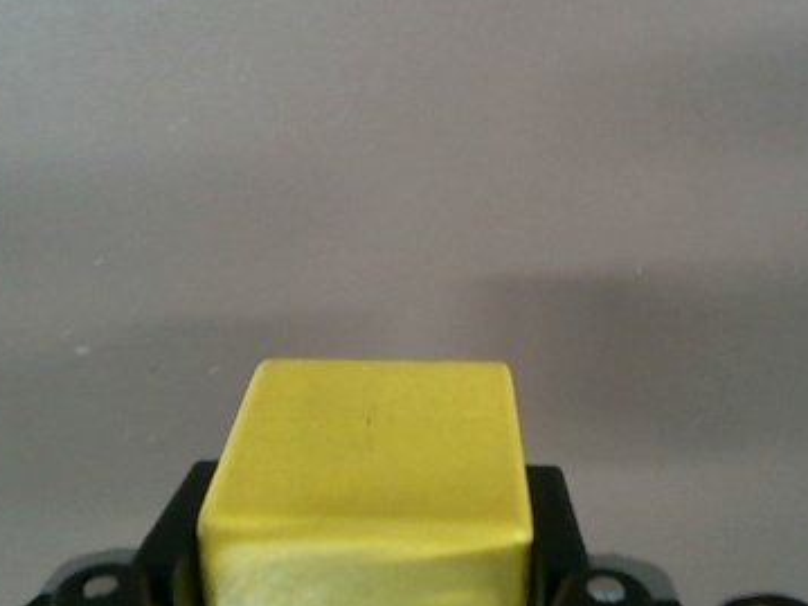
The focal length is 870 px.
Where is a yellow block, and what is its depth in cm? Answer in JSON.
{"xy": [367, 530], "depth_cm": 12.7}
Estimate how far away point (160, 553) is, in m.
0.127
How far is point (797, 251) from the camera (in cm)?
25.4
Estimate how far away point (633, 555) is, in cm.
28.3
